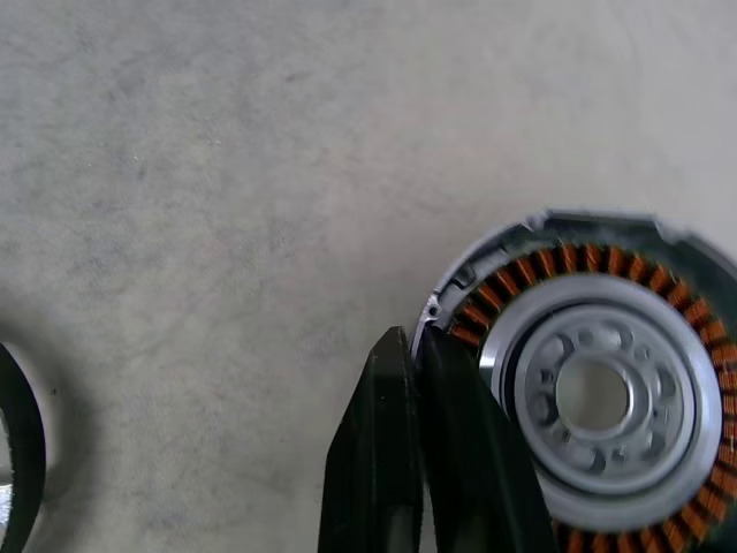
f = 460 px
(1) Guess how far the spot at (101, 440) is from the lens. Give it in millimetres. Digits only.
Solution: 97
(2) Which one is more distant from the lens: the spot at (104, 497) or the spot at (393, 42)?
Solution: spot at (393, 42)
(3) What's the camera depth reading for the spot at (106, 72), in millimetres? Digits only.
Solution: 109
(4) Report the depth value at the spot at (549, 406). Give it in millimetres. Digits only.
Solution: 93
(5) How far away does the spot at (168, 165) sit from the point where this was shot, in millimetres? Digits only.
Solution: 109
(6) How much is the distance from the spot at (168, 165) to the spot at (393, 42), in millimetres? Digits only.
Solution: 73
